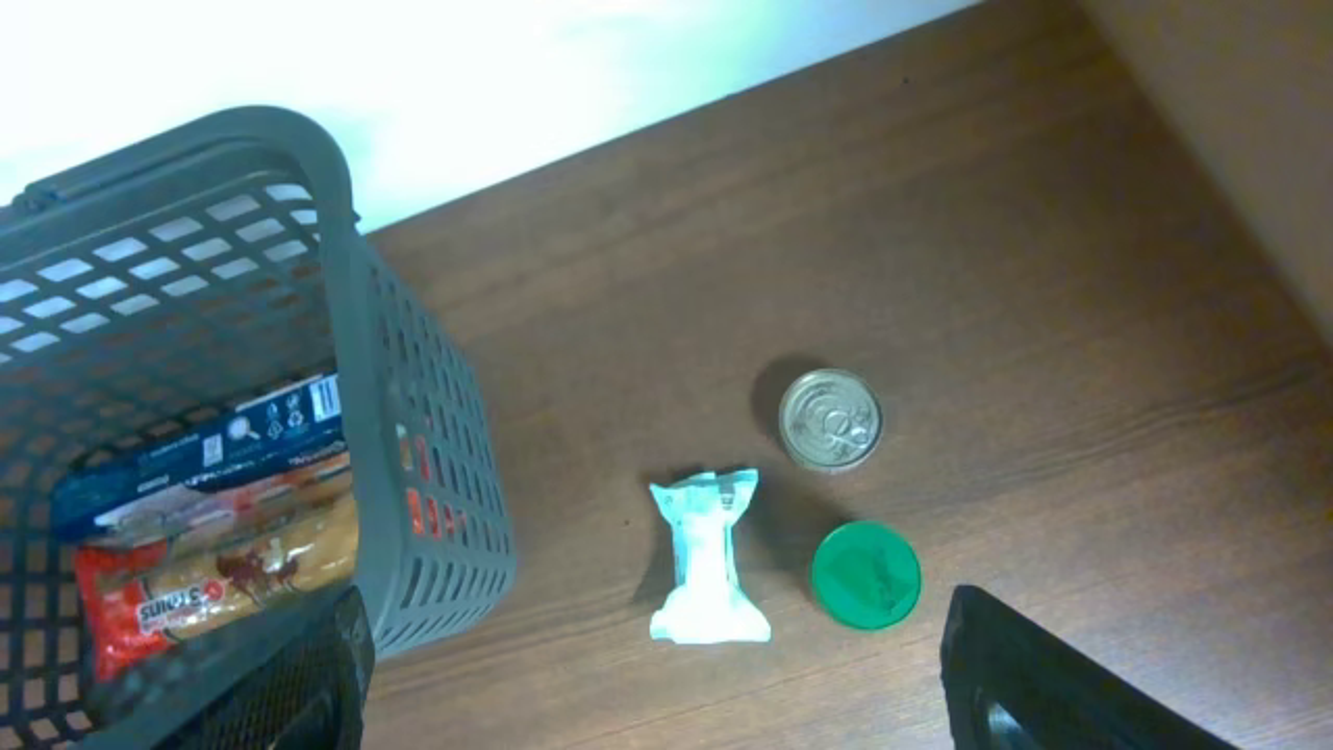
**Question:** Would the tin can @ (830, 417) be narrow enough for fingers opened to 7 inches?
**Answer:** Yes.

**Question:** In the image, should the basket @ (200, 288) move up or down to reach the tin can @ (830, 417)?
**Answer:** down

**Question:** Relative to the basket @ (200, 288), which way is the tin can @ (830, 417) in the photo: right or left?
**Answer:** right

